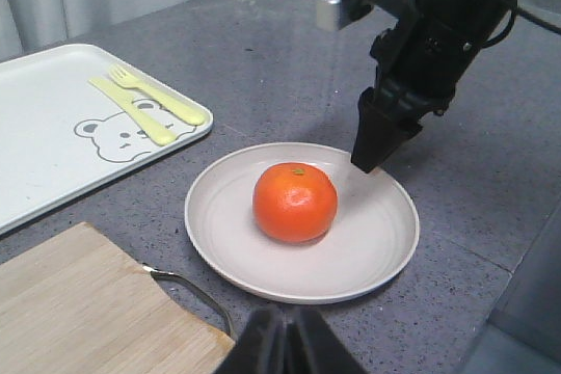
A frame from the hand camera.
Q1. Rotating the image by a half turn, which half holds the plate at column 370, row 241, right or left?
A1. left

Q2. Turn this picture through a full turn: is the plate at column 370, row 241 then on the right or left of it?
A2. right

